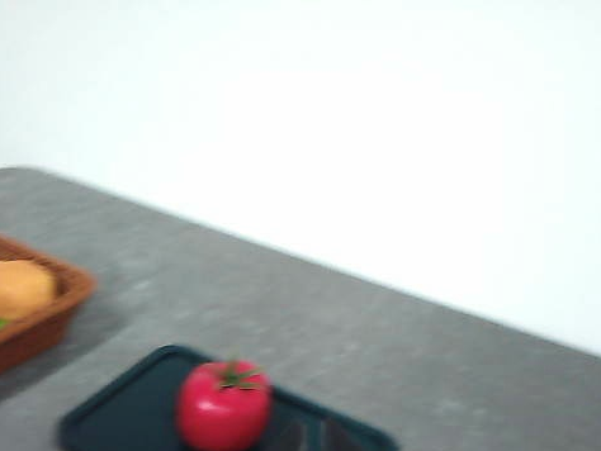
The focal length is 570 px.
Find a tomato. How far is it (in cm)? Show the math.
Pixel: (226, 395)
Endpoints: (176, 407), (269, 407)
Apparent span = 269 - 176 = 93 px
Physical span ≈ 7.4 cm
Depth = focal length * physical span / apparent span = 570 * 7.4 / 93 = 45.4 cm
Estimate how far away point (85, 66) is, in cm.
84.0
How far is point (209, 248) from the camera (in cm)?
80.7
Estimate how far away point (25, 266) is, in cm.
56.6
